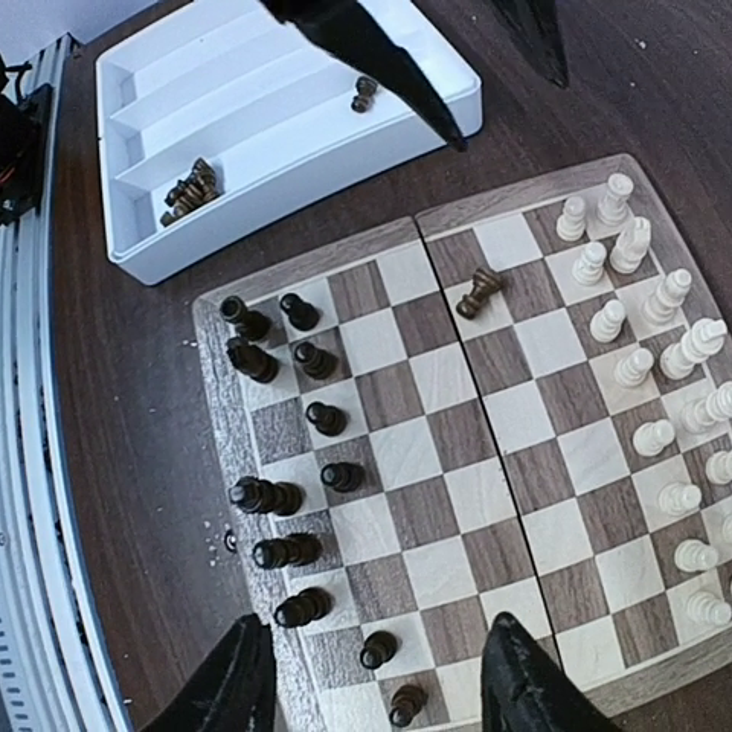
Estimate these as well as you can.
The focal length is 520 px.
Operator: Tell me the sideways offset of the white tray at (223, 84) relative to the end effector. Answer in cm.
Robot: left 12.7 centimetres
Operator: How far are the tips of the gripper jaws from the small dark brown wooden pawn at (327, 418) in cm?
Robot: 15.7 centimetres
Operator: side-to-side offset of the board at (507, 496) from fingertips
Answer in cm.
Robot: right 6.4 centimetres
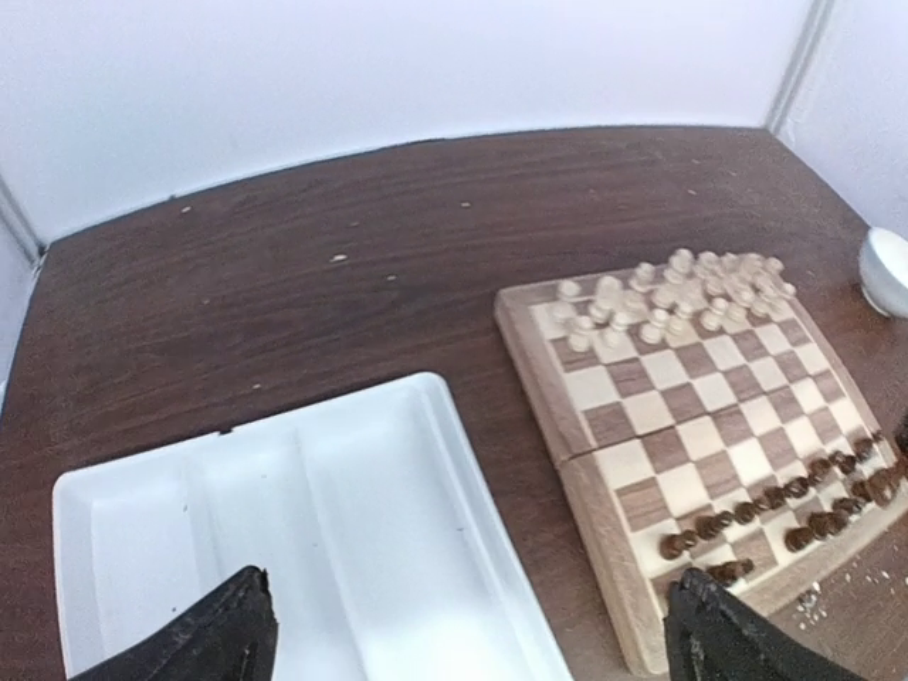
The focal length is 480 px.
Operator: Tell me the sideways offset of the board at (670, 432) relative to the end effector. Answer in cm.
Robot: right 13.3 centimetres
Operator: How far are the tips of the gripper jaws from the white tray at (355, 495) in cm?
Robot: 21.0 centimetres
